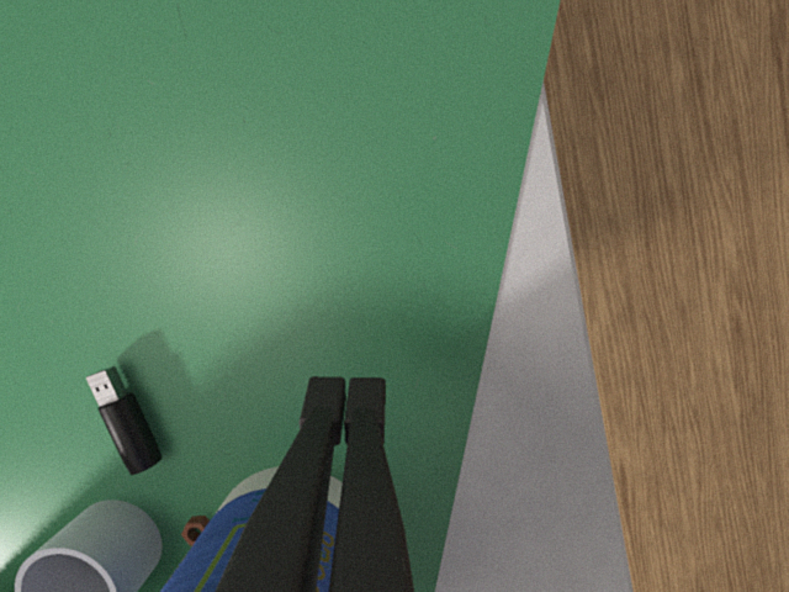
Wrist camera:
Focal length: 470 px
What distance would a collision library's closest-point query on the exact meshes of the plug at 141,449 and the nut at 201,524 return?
3 cm.
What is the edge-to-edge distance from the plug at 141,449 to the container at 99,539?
2 cm.
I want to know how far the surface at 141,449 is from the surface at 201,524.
4 cm.
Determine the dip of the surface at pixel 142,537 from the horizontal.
89°.
